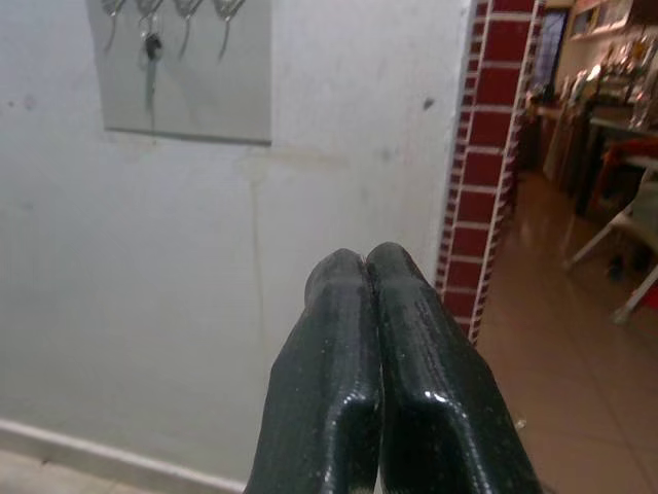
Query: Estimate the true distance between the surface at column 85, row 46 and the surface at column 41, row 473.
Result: roughly 101.9 cm
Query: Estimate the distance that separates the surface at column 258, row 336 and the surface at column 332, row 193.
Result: roughly 31.9 cm
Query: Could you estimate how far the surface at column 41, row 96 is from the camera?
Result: roughly 70.9 cm
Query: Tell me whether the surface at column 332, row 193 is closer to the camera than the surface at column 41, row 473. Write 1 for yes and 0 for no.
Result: 1
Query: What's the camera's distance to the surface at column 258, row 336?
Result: roughly 79.0 cm
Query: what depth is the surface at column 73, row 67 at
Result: roughly 67.1 cm
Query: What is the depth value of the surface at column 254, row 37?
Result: roughly 58.9 cm
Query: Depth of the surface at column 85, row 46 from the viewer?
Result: roughly 65.1 cm
